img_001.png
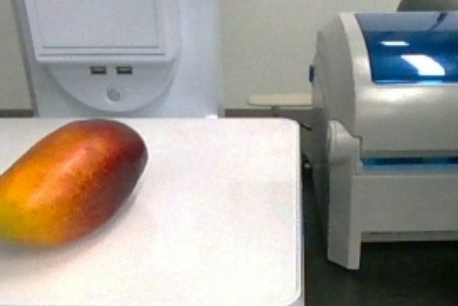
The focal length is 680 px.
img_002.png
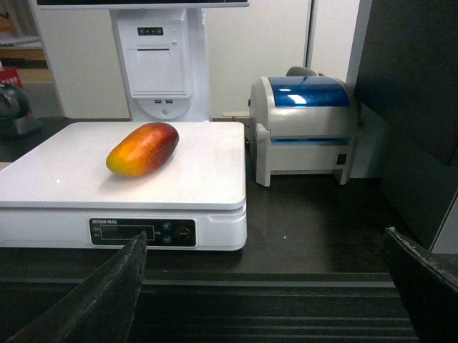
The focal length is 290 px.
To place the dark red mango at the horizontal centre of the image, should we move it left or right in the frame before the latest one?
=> right
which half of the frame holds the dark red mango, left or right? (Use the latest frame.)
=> left
